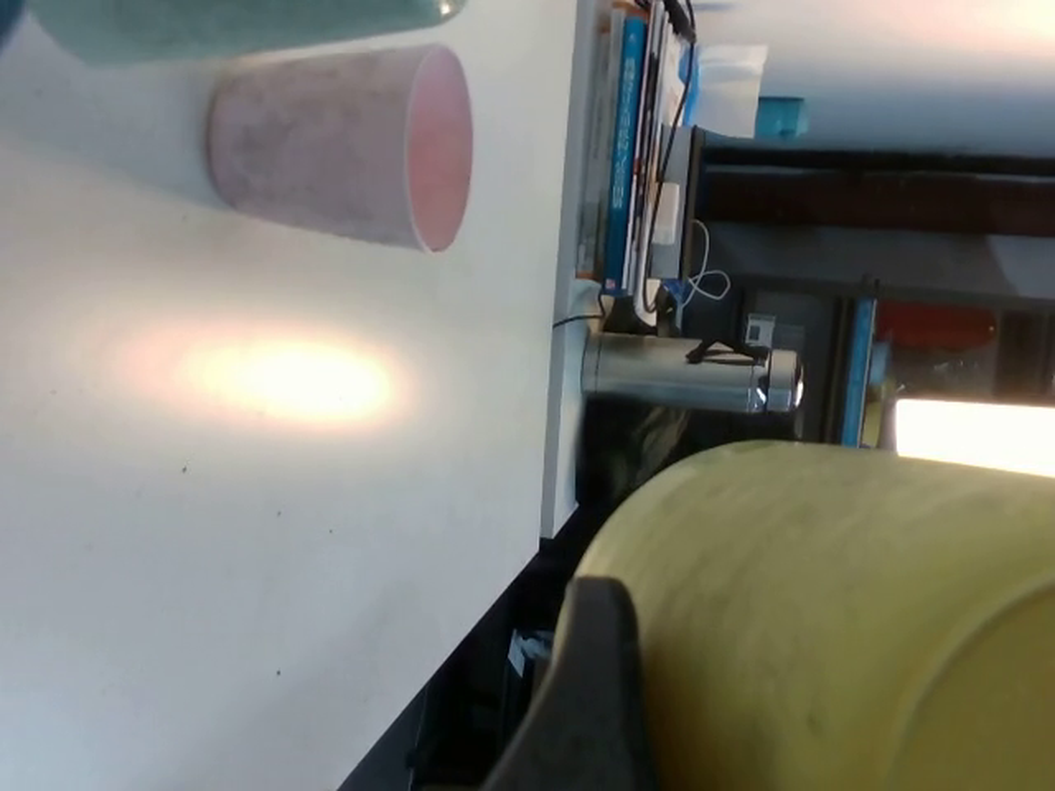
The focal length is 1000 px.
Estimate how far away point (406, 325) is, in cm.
49.8
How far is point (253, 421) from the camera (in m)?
0.363
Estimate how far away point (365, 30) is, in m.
0.191
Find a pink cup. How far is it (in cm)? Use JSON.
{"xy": [346, 144], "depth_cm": 30.0}
